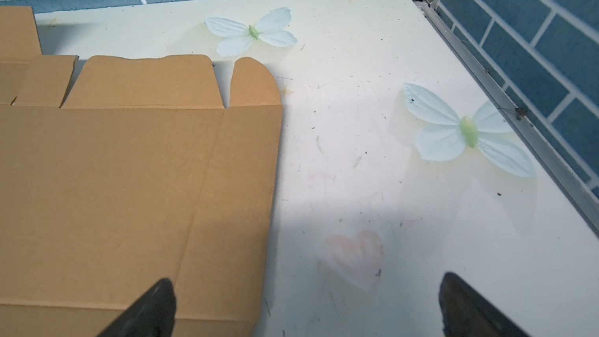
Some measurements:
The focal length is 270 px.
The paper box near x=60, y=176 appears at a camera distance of 7.9 inches.
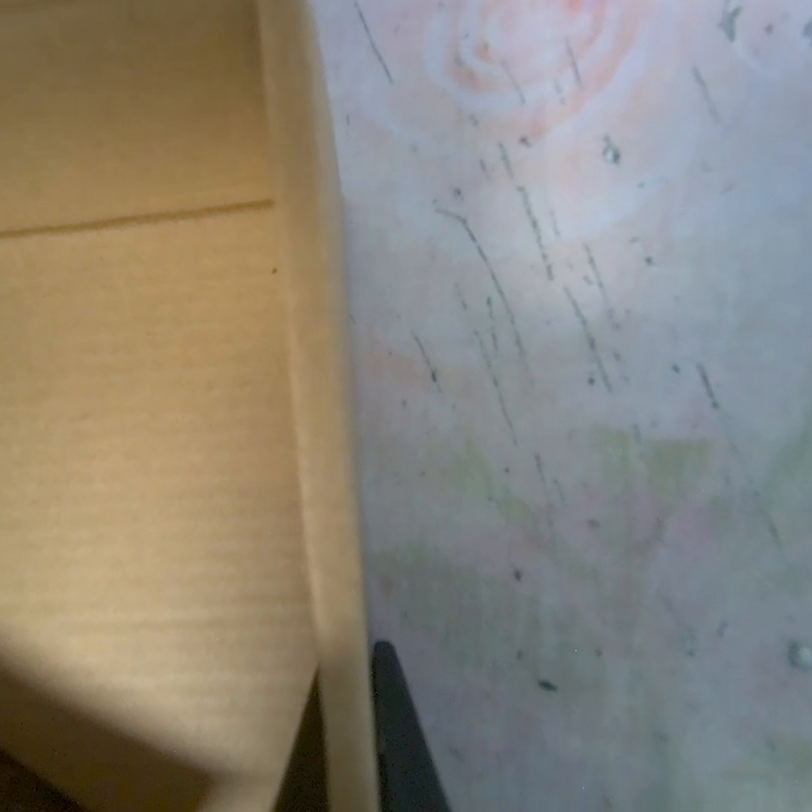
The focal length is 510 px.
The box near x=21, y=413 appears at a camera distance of 4.3 inches.
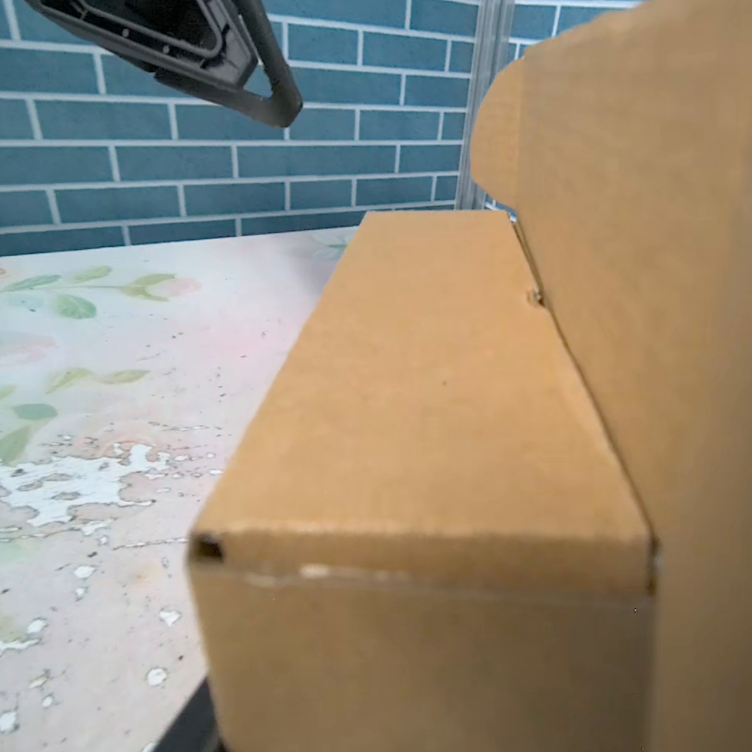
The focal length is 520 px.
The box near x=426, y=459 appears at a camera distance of 2.5 inches.
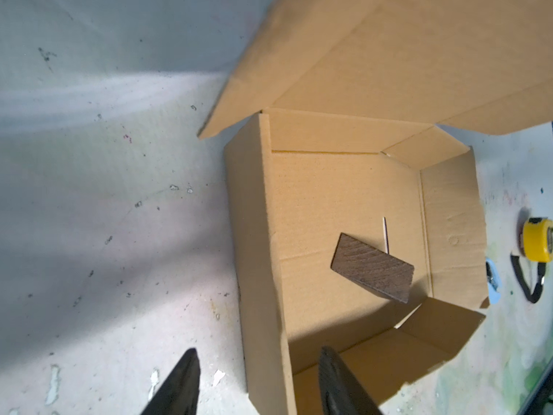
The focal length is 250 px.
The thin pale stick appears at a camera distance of 8.9 inches.
